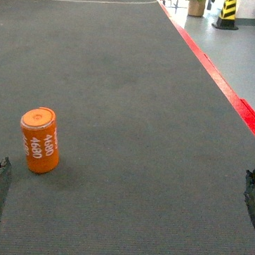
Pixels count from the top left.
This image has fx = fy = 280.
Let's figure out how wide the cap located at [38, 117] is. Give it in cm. 3.9cm.
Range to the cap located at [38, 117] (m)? 0.352m.
